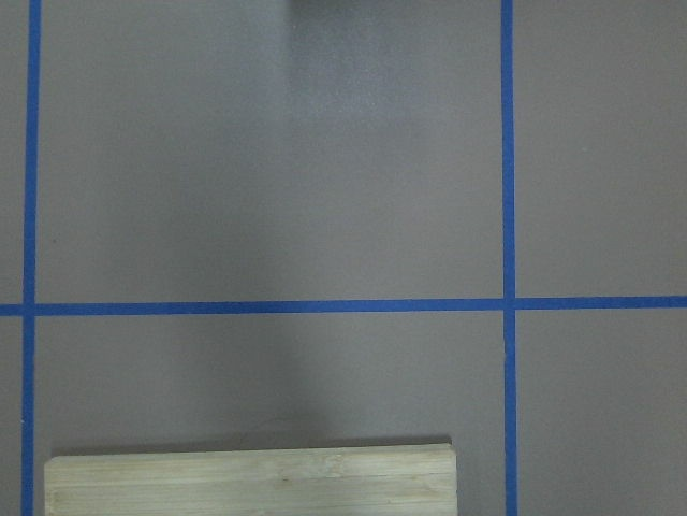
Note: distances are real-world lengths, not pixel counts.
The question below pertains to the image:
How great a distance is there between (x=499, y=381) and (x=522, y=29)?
301 millimetres

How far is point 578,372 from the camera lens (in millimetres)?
419

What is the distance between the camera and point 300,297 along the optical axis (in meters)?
0.42

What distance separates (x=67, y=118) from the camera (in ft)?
1.37

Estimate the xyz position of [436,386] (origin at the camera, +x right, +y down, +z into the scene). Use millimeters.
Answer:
(77, 109, 417)

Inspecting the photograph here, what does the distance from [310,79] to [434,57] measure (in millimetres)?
107

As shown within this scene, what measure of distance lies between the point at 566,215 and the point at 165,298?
34.5 centimetres

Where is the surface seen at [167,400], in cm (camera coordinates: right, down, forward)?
(-14.7, 12.0, 41.3)

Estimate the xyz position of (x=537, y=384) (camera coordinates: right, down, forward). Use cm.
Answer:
(16.2, 10.8, 41.8)

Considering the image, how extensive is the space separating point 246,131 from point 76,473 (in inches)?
12.13

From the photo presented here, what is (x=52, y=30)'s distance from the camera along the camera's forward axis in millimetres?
420

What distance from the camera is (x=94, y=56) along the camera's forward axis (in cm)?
42.0

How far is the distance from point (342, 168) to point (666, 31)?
30.4 cm

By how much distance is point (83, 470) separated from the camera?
1.292 feet

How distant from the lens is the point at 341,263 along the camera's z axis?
0.42 meters

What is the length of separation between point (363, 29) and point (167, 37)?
16.6cm

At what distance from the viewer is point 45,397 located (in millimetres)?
411

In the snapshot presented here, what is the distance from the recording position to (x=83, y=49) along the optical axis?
1.377ft
